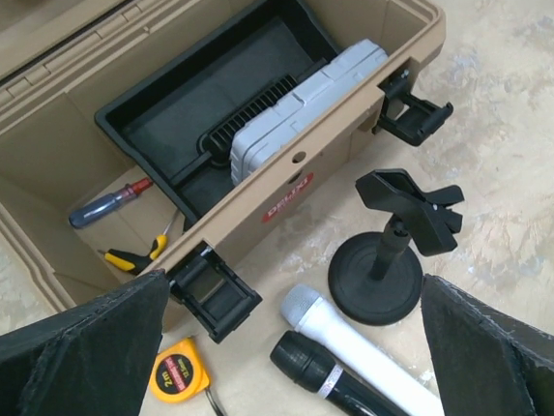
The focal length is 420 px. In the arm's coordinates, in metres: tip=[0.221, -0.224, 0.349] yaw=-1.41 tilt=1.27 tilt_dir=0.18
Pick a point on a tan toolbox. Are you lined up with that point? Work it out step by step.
Tan toolbox: pixel (28, 49)
Where the gripper would land if lowered straight down: (318, 360)
Offset right in the image ~ -0.265 m
Offset up in the image ~ 0.256 m
Image right, in the arm's axes = (cos(yaw), sin(yaw)) = (cos(-1.41), sin(-1.41)) = (0.160, -0.987)
Image up, in the arm's axes = (-sin(yaw), cos(yaw)) = (0.987, 0.160)
Move = offset right * image right + offset up * image up = -0.265 * (0.160, -0.987) + 0.256 * (0.987, 0.160) = (0.210, 0.303) m
Goal = tip + move = (0.221, -0.224) + (0.210, 0.303) = (0.431, 0.079) m
Distance to move = sqrt(0.210**2 + 0.303**2) = 0.369 m
Lined up (within 0.02 m)? 0.369 >= 0.02, so no
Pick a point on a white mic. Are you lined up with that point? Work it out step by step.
White mic: pixel (306, 311)
Where the gripper would land if lowered straight down: (318, 360)
Offset right in the image ~ -0.013 m
Offset up in the image ~ 0.047 m
Image right, in the arm's axes = (cos(yaw), sin(yaw)) = (cos(-1.41), sin(-1.41)) = (0.160, -0.987)
Image up, in the arm's axes = (-sin(yaw), cos(yaw)) = (0.987, 0.160)
Move = offset right * image right + offset up * image up = -0.013 * (0.160, -0.987) + 0.047 * (0.987, 0.160) = (0.044, 0.020) m
Goal = tip + move = (0.221, -0.224) + (0.044, 0.020) = (0.265, -0.204) m
Distance to move = sqrt(0.044**2 + 0.020**2) = 0.048 m
Lined up (within 0.02 m)? 0.048 >= 0.02, so no
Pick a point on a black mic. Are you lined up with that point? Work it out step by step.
Black mic: pixel (301, 357)
Where the gripper would land if lowered straight down: (318, 360)
Offset right in the image ~ -0.018 m
Offset up in the image ~ 0.002 m
Image right, in the arm's axes = (cos(yaw), sin(yaw)) = (cos(-1.41), sin(-1.41)) = (0.160, -0.987)
Image up, in the arm's axes = (-sin(yaw), cos(yaw)) = (0.987, 0.160)
Move = offset right * image right + offset up * image up = -0.018 * (0.160, -0.987) + 0.002 * (0.987, 0.160) = (-0.001, 0.018) m
Goal = tip + move = (0.221, -0.224) + (-0.001, 0.018) = (0.220, -0.206) m
Distance to move = sqrt((-0.001)**2 + 0.018**2) = 0.018 m
Lined up (within 0.02 m)? 0.018 < 0.02, so yes
